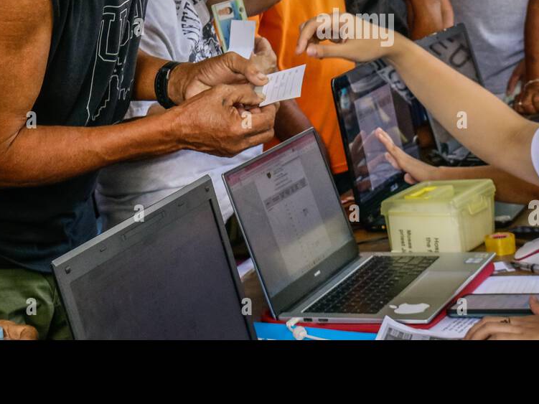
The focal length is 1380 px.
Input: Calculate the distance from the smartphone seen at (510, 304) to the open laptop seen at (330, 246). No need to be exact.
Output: About 0.3 m.
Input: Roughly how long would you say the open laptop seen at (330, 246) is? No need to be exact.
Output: About 0.4 m.
